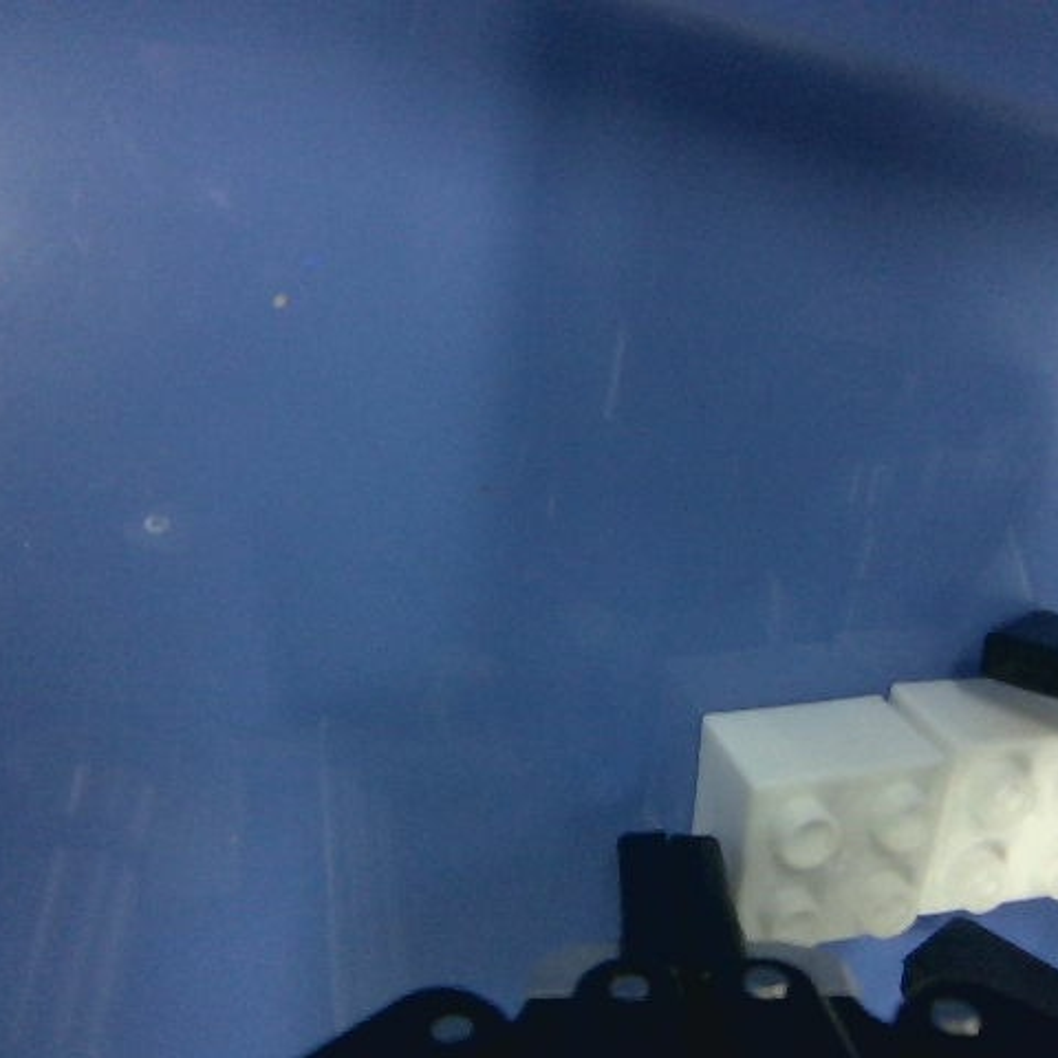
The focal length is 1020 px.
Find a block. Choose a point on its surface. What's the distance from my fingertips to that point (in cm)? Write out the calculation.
Where the fingertips would meet: pixel (667, 899), depth ≈ 16.0 cm
Block: pixel (1034, 759), depth ≈ 16.0 cm
Forward = object depth − fingertip depth = 16.0 − 16.0 = 0.0 cm
Right of the fingertips ≈ 5.7 cm
Down from the fingertips ≈ -2.2 cm
Total distance = √(forward² + right² + down²) = √(0.0² + 5.7² + (-2.2)²) = 6.1 cm
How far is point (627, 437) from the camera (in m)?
0.143
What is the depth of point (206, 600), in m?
0.135
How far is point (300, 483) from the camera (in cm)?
13.3
